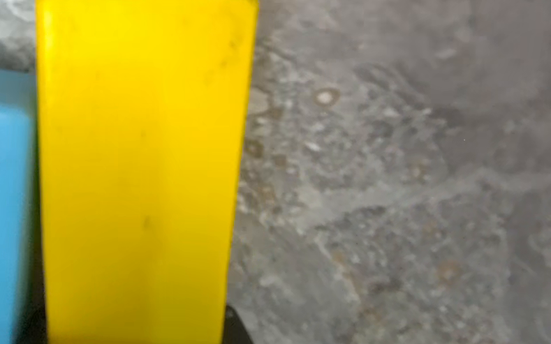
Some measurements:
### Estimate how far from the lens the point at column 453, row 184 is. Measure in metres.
0.101 metres

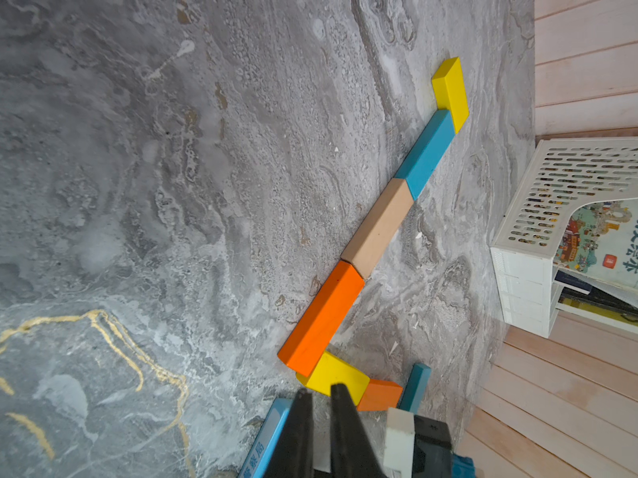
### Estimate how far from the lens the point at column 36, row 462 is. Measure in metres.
0.124 metres

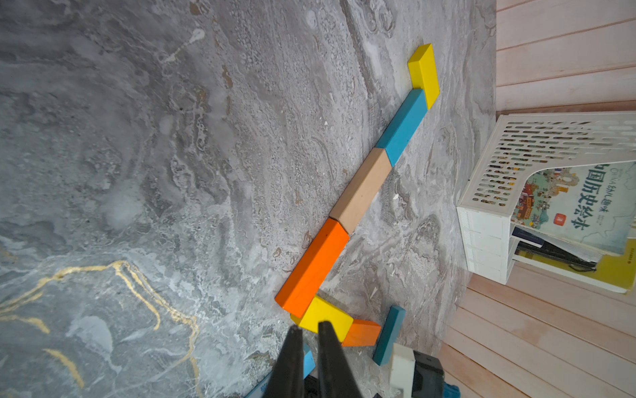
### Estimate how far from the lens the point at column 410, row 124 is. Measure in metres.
0.268 metres

